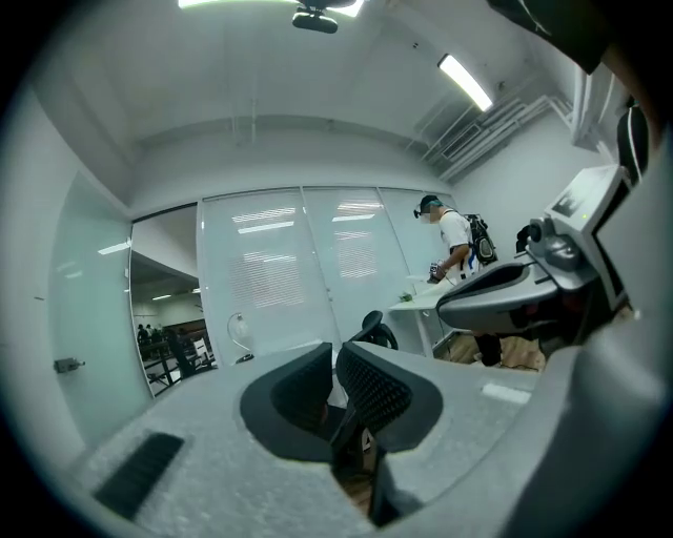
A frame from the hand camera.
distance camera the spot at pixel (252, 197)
1.42 meters
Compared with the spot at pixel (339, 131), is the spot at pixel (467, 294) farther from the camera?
no
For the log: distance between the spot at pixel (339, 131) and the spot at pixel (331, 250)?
1.87 meters
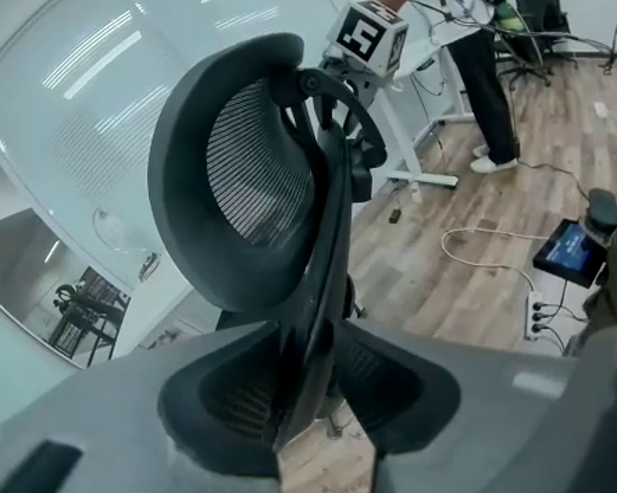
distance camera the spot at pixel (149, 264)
0.95 meters
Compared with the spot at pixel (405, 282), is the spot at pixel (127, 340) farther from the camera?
no
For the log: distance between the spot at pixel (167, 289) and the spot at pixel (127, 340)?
0.25 meters
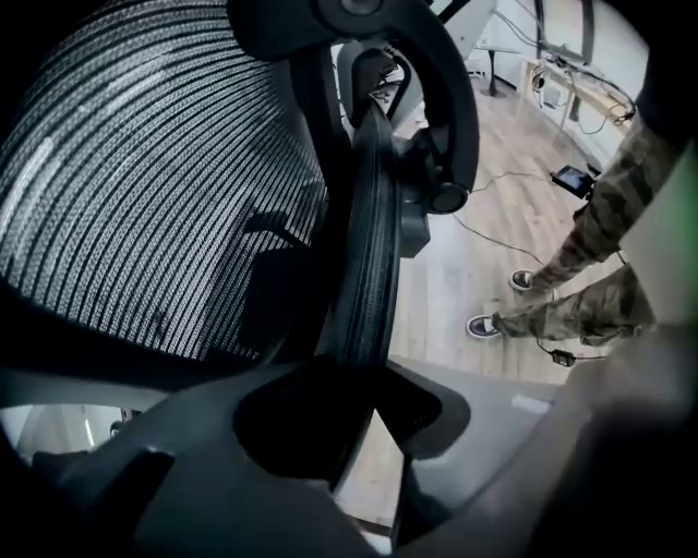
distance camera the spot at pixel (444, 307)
0.79 meters
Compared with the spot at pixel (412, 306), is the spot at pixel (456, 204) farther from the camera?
no
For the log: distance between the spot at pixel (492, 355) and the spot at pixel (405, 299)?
0.55 meters
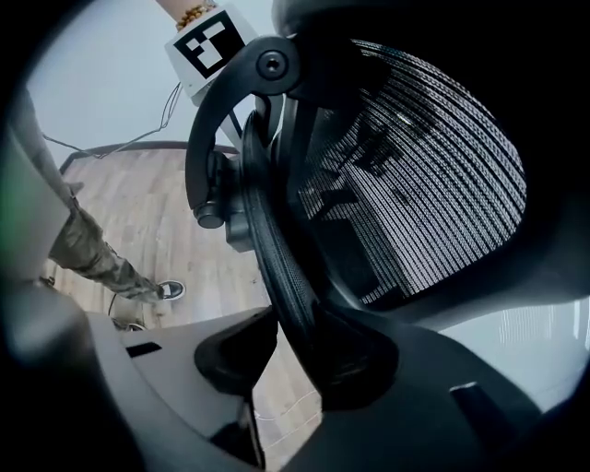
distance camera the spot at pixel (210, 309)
0.69 meters
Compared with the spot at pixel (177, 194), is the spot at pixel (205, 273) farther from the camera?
no
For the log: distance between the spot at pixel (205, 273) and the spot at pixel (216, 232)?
0.31 meters
